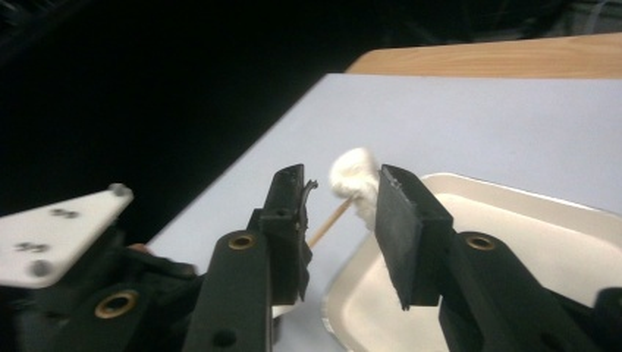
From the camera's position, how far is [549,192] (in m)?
0.22

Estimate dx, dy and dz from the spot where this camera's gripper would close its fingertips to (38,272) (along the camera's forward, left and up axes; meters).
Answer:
(0.017, 0.120, -0.033)

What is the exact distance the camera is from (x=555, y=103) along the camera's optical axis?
267mm

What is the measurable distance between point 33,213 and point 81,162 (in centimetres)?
90.0

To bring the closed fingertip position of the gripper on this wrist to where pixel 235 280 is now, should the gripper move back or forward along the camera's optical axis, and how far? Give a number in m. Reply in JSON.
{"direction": "back", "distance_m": 0.053}

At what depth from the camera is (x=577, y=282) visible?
17.6 centimetres

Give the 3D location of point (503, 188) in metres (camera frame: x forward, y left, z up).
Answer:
(0.218, -0.133, -0.009)

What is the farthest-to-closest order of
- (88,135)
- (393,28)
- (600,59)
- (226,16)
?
(393,28) > (226,16) > (88,135) > (600,59)

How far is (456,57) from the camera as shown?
0.42m

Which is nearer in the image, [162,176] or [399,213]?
[399,213]

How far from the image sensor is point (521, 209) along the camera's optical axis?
0.21 m

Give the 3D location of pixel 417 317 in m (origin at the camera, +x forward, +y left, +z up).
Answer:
(0.207, -0.070, -0.092)

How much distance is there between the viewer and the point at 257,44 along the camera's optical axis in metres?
1.07

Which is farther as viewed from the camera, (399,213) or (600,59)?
(600,59)

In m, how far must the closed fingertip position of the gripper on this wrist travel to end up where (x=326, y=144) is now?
0.30

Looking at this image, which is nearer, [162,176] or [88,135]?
[88,135]

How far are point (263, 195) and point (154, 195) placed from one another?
75.7cm

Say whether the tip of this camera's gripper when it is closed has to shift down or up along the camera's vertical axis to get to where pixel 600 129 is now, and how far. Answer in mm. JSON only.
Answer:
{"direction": "up", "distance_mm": 40}

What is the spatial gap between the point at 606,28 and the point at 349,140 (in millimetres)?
1330

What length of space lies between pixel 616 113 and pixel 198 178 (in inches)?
40.77

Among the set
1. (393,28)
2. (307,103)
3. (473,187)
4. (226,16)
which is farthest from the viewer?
(393,28)

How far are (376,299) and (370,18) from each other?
1.33 m

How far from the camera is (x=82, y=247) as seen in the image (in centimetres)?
14.4

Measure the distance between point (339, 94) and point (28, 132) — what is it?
847mm

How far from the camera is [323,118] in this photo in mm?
458

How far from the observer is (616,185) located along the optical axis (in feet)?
0.66

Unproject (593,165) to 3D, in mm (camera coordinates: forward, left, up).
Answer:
(216, -193, 7)
